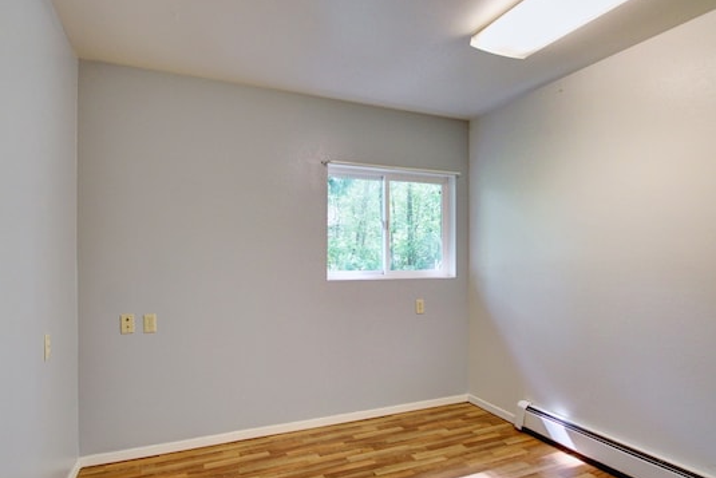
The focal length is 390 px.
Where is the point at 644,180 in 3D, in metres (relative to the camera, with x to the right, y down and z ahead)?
(1.59, -0.32, 2.27)

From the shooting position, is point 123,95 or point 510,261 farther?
point 510,261

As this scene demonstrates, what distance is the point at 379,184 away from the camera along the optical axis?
329 cm

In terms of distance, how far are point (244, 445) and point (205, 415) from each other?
1.09 ft

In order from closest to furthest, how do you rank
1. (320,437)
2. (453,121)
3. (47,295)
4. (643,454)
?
(47,295)
(643,454)
(320,437)
(453,121)

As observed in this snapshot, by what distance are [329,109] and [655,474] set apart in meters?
3.01

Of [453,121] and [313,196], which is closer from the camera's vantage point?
[313,196]

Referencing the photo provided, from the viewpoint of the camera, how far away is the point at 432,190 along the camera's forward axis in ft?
11.6

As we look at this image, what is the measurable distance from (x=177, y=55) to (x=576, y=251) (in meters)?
2.77

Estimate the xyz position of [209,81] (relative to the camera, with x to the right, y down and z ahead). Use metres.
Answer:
(-1.00, -1.06, 2.64)

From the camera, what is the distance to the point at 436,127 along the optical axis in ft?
11.3

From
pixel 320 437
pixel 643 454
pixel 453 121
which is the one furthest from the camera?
pixel 453 121

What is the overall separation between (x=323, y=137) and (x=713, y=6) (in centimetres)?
221

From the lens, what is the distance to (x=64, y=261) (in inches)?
80.5

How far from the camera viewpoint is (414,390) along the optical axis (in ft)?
10.7

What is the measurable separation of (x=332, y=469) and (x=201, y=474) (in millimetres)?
773

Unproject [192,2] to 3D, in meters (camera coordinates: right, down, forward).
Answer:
(-0.77, -1.09, 1.83)

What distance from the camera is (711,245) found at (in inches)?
78.5

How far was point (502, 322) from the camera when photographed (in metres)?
3.17

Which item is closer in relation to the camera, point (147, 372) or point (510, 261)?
point (147, 372)

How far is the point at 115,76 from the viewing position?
2.41m

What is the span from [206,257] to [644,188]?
8.74 ft

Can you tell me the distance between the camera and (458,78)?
2.71m
